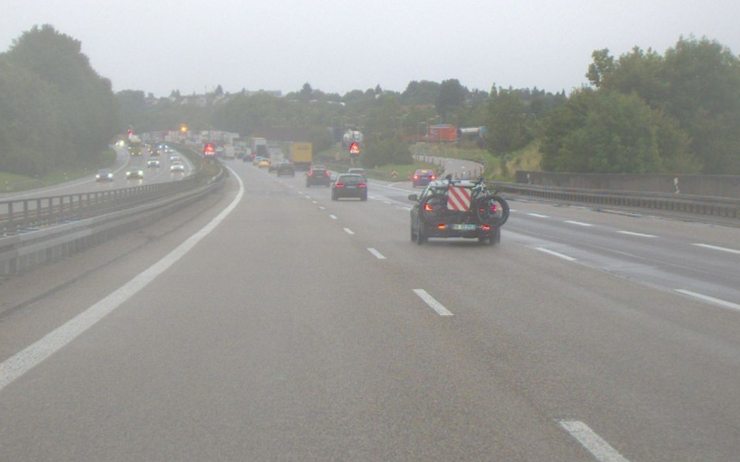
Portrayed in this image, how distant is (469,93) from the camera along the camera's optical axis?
50.4 metres

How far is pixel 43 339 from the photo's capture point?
77.6 feet

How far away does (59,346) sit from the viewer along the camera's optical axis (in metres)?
22.5

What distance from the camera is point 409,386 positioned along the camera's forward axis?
60.0 ft

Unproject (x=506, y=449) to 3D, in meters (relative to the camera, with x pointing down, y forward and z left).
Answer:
(1.27, 14.05, -0.80)

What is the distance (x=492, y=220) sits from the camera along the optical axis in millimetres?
51123

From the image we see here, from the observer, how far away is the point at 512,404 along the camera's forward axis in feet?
55.1

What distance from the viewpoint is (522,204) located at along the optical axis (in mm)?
51007

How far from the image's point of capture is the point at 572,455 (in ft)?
44.8

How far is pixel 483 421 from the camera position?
15.6 meters
